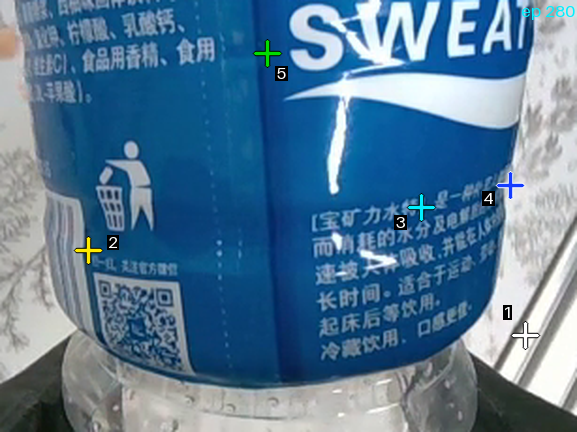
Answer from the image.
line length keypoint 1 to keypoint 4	9.0 centimeters
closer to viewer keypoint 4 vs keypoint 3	Keypoint 3
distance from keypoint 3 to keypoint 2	3.5 centimeters
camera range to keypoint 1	42.6 centimeters
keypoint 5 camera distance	6.8 centimeters
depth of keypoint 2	7.8 centimeters
